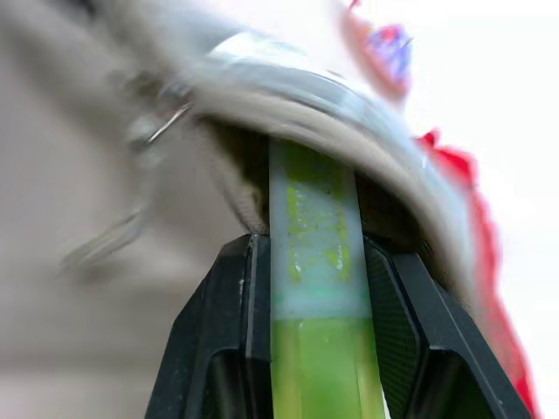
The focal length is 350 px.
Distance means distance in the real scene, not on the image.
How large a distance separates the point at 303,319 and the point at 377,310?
0.016 meters

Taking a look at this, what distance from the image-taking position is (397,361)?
6.4 centimetres

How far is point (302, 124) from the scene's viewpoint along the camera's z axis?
79 mm

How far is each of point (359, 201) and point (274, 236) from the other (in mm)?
26

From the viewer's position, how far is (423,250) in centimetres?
8.5

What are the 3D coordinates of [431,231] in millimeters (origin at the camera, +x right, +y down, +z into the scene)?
(39, 6, 85)

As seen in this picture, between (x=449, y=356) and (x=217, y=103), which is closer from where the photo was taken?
(x=449, y=356)

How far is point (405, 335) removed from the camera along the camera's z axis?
0.062m

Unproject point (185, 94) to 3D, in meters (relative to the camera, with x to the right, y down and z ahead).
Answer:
(-0.021, -0.027, 0.081)

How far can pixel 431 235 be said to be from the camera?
0.085 meters

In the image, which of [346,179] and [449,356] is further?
[346,179]

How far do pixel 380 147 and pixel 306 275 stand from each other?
0.035 m

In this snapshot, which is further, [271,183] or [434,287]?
[271,183]

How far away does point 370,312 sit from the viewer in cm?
7.5

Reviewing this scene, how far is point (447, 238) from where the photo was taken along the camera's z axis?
0.084 metres

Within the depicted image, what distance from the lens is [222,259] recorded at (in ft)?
0.251

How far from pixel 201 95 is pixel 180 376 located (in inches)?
2.33

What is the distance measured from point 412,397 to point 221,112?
0.071m

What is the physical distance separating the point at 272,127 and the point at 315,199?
2.0 cm

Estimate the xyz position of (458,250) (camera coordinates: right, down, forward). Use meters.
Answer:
(0.045, 0.010, 0.084)

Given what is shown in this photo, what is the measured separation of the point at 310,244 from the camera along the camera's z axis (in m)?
0.080
